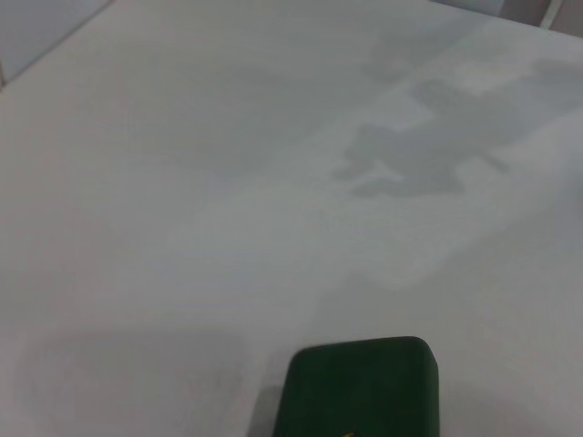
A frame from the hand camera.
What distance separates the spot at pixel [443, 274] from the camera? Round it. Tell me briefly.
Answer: 0.35 m, roughly.
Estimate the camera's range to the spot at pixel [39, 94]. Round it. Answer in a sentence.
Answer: I'd estimate 0.42 m.
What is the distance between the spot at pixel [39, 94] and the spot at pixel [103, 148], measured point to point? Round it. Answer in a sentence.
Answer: That's roughly 0.08 m.
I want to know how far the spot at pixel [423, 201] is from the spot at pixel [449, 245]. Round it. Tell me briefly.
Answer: Around 0.04 m, point to point.
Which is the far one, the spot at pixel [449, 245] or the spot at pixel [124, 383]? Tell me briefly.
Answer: Probably the spot at pixel [449, 245].
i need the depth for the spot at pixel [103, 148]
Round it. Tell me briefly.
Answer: 0.38 m, roughly.
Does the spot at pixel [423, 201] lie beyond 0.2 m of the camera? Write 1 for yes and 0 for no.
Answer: 1
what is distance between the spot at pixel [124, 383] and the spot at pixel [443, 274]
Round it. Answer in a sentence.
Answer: They're about 0.20 m apart.
